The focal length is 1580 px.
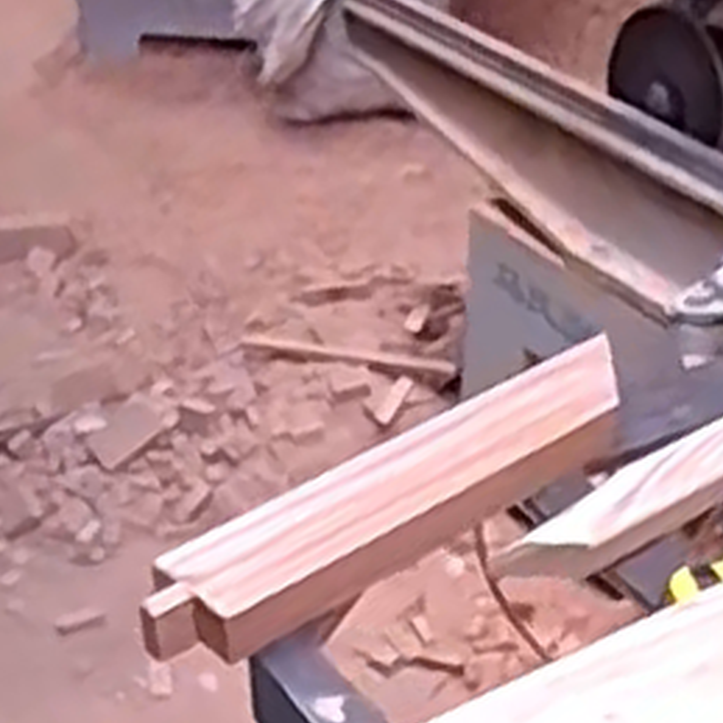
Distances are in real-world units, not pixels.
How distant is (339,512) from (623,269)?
1.184 metres

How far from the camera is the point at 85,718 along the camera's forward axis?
2196 millimetres

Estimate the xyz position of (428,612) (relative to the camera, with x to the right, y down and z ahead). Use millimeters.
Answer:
(104, 392, 2442)

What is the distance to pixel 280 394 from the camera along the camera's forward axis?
2757 millimetres

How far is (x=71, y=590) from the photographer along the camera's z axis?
244.3 cm

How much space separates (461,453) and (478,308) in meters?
1.357

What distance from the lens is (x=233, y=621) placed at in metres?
0.973

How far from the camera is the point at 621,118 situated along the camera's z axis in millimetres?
2191

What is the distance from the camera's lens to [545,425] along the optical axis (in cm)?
114.9

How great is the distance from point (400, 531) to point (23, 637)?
1.388 meters

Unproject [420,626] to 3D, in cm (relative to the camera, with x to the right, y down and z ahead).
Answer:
(8.5, 38.3, 226.0)

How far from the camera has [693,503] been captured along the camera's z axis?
3.604 ft

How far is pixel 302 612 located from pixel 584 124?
1333 mm

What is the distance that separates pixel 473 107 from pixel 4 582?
3.390 feet

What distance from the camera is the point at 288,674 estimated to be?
99.1 cm

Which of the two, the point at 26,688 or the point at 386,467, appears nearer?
the point at 386,467

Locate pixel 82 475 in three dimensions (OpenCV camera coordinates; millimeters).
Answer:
(-468, 192, 2649)

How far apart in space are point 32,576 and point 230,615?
62.11 inches

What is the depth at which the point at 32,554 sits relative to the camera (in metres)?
2.532
